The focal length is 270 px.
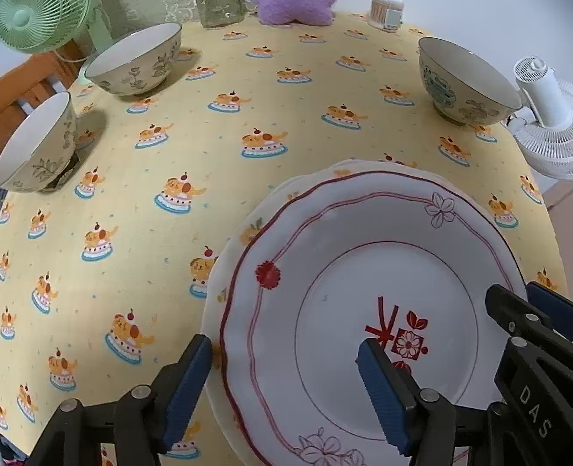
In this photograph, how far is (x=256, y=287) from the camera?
12.0 centimetres

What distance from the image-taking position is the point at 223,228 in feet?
0.62

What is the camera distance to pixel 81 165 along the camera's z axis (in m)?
0.23

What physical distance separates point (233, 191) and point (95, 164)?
0.555ft

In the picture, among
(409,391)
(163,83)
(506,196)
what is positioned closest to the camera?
(409,391)

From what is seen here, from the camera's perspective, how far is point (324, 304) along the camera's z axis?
13.9 centimetres

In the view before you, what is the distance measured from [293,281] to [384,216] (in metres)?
0.06

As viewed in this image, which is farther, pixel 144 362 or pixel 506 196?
pixel 506 196

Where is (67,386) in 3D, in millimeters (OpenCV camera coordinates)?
(-180, 116, 135)

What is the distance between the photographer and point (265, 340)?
0.11 meters

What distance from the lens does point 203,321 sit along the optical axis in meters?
0.12

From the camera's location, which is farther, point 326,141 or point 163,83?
point 163,83

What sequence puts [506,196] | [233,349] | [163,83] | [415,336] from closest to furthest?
1. [233,349]
2. [415,336]
3. [506,196]
4. [163,83]

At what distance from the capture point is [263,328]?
116 mm

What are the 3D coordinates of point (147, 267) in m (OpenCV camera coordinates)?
(-0.102, 0.023, 0.177)

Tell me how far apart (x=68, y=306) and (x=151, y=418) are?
0.589 ft

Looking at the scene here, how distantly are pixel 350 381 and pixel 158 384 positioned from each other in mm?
96

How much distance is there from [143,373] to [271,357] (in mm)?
103

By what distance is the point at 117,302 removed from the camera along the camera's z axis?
16.6 cm

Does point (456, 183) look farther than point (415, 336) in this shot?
Yes

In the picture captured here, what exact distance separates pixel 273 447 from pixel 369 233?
0.398 feet

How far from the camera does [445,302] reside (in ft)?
0.45

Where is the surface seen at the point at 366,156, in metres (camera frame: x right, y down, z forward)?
(0.067, -0.066, 0.214)
